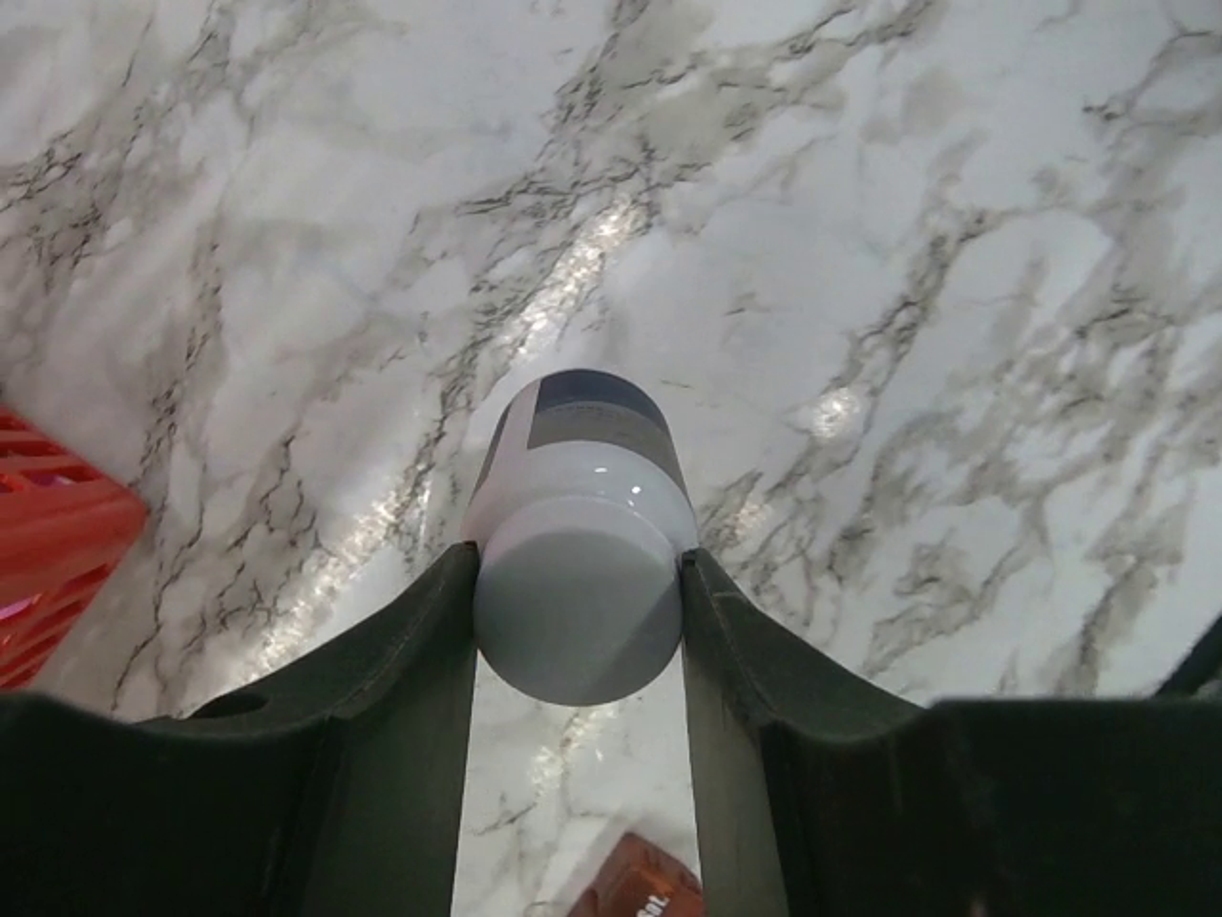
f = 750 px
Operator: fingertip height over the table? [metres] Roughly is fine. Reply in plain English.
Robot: The tips are 0.15 metres up.
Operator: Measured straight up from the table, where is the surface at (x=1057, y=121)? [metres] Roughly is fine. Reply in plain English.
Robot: It's 0.00 metres up.
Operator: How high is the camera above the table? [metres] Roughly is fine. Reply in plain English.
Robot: The camera is at 0.29 metres.
